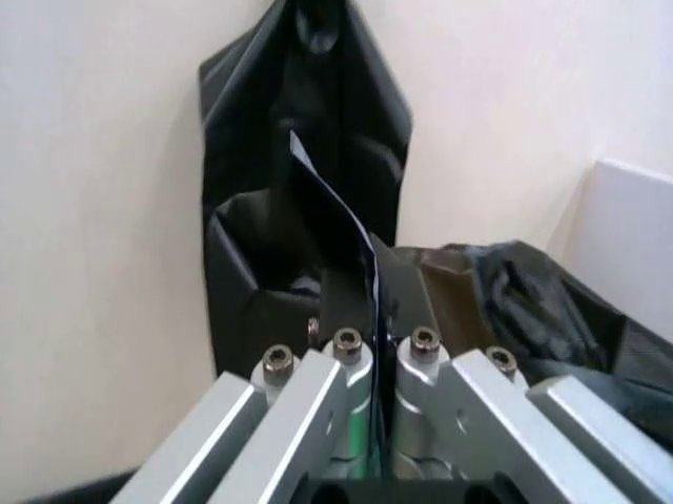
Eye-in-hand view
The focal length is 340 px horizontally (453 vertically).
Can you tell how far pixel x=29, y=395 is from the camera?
Approximately 427 mm.
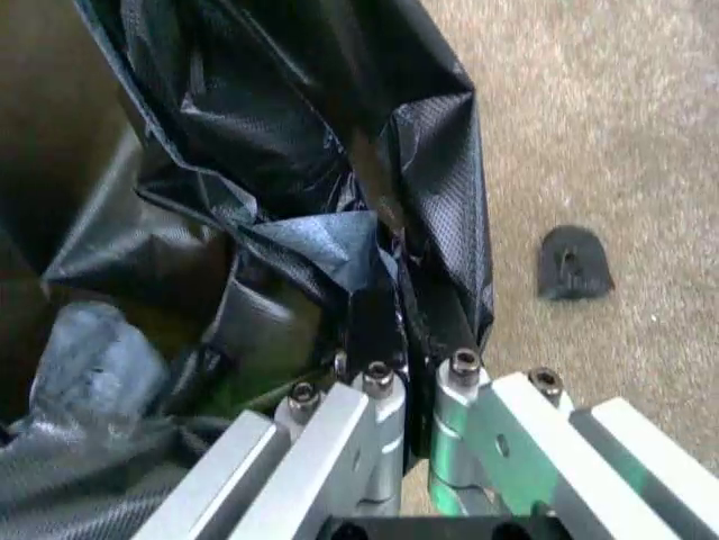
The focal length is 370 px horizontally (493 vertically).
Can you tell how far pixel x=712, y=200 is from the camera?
Approximately 322 mm.
